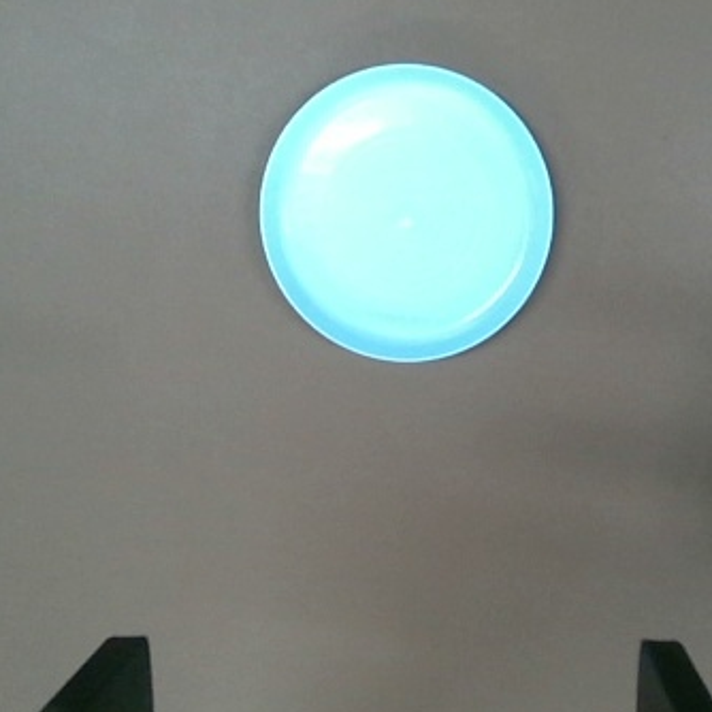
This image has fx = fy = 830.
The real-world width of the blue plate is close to 18.8 cm.
